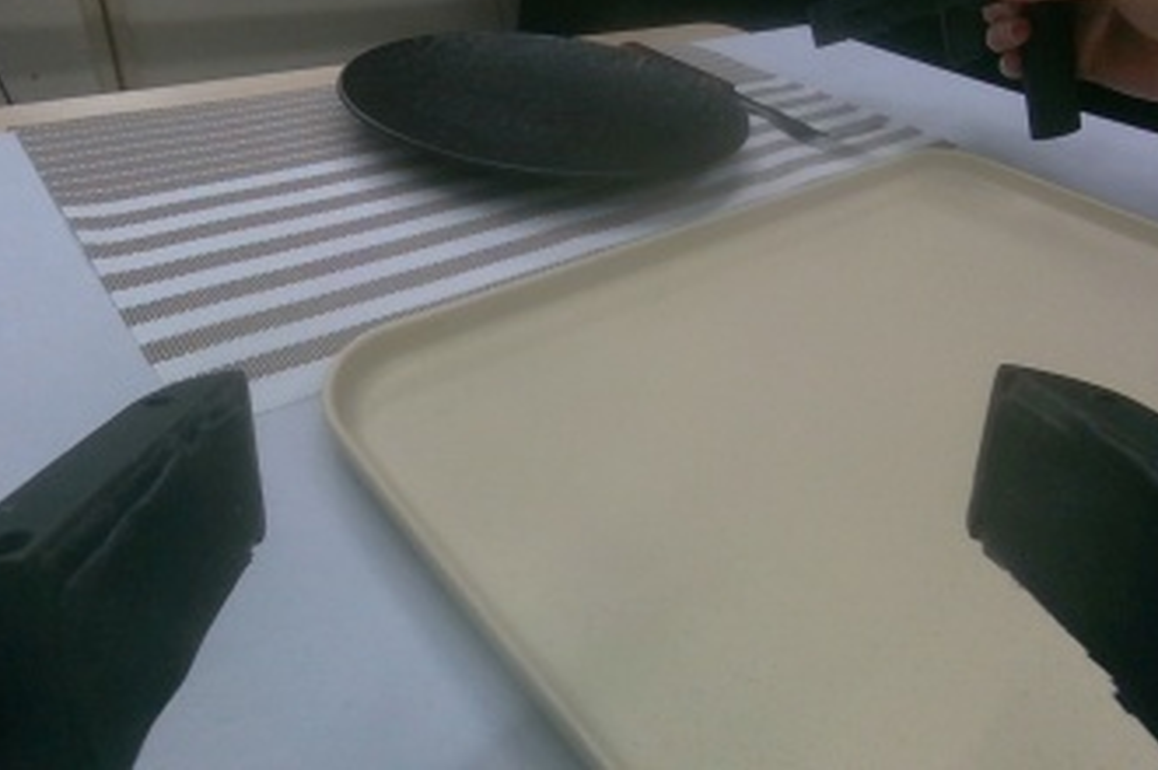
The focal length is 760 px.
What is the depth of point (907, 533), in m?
0.201
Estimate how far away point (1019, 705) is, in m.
0.164
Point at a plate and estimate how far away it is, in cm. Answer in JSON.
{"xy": [544, 99], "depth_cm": 42.7}
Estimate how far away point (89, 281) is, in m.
0.261
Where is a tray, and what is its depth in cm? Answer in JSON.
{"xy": [851, 456], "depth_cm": 22.3}
